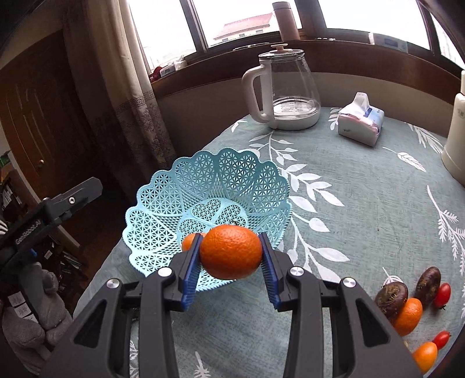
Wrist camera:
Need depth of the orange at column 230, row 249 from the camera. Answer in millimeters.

About 93 mm.

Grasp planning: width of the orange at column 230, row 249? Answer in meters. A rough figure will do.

About 0.04 m.

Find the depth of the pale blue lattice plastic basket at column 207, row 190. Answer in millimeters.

About 290 mm.

